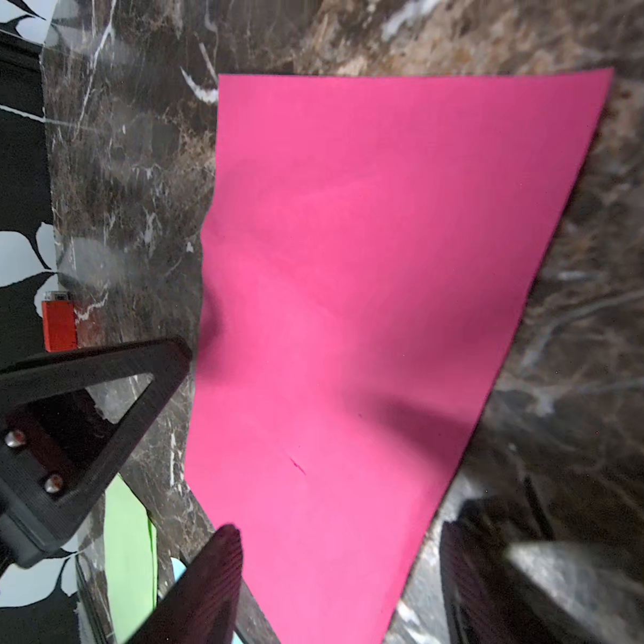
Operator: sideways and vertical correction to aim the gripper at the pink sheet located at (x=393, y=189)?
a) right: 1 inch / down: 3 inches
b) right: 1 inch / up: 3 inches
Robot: b
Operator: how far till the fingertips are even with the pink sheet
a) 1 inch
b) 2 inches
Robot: b
